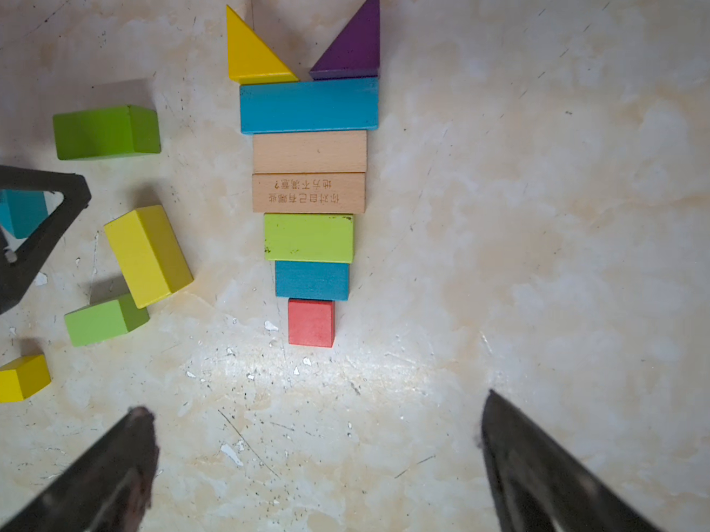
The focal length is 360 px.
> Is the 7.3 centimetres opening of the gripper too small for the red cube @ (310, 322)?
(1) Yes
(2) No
2
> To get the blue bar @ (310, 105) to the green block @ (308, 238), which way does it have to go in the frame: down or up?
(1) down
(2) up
1
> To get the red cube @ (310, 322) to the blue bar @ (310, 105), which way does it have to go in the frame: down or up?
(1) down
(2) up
2
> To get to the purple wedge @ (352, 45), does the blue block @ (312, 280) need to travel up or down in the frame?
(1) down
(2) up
2
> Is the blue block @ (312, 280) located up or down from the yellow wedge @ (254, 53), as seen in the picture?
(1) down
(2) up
1
